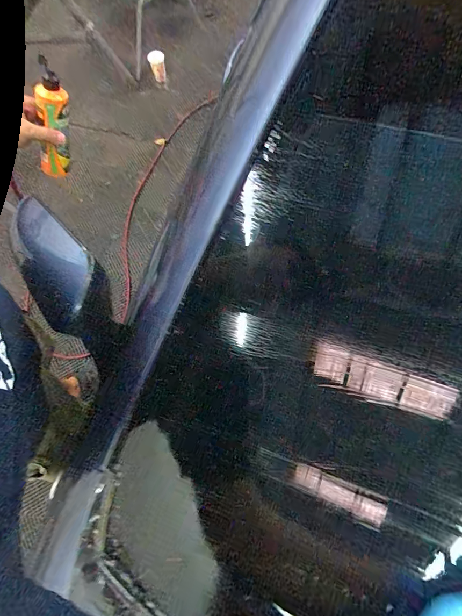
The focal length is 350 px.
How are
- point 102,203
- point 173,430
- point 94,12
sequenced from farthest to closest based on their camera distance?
point 94,12, point 102,203, point 173,430

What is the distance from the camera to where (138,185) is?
6.346 ft

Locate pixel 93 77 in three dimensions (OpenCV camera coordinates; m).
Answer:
(-0.779, -1.307, 1.969)

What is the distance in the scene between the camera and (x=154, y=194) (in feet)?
6.32

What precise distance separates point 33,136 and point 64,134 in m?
0.05

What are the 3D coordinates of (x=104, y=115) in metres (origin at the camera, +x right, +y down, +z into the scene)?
(-0.717, -1.088, 1.965)

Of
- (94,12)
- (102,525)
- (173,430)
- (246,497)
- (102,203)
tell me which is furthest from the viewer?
(94,12)

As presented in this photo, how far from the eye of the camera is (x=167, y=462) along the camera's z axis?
541 millimetres

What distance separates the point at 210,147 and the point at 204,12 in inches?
39.53

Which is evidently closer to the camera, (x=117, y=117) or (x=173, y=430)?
(x=173, y=430)

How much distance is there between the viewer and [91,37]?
1896 millimetres

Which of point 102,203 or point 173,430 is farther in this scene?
point 102,203

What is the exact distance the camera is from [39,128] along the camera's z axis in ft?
1.96

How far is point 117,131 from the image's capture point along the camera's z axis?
6.468ft

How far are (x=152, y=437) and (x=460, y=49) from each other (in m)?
0.63

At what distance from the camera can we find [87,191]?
6.107ft

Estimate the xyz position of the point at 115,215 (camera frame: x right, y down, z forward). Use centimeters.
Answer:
(-61.7, -49.4, 185.0)

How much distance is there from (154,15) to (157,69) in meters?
0.47

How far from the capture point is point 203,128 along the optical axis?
1984mm

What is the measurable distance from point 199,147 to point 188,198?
31.3cm

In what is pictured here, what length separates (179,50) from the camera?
229.4 centimetres

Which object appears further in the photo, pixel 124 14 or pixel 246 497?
pixel 124 14

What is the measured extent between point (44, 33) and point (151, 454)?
244.1cm
